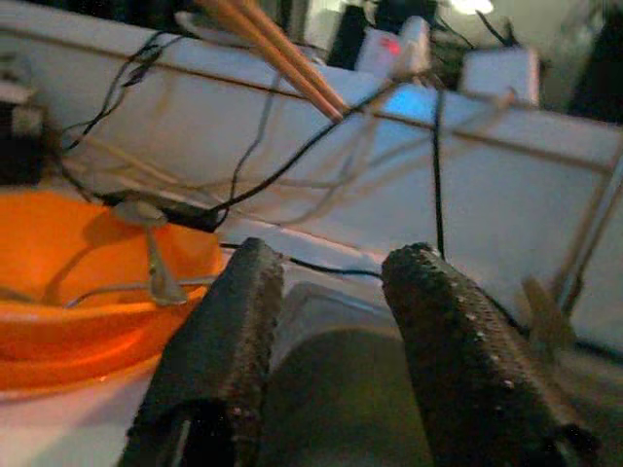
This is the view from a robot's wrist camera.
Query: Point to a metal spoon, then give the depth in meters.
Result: [154, 255], 0.25m
